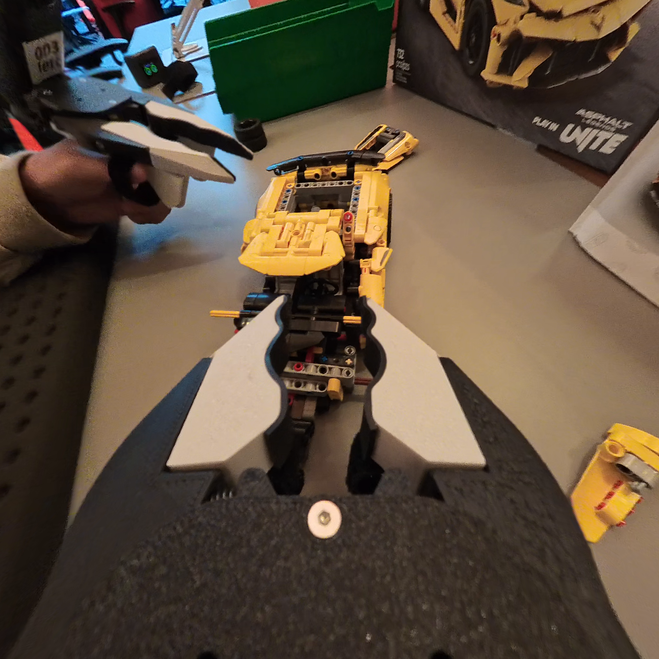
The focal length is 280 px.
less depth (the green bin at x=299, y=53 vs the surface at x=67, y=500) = the surface at x=67, y=500
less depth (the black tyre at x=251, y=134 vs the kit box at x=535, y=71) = the kit box
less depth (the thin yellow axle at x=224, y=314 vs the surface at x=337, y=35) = the thin yellow axle at x=224, y=314
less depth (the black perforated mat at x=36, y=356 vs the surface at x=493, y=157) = the black perforated mat at x=36, y=356
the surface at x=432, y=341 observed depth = 20.7cm
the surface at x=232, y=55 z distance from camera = 38.9cm
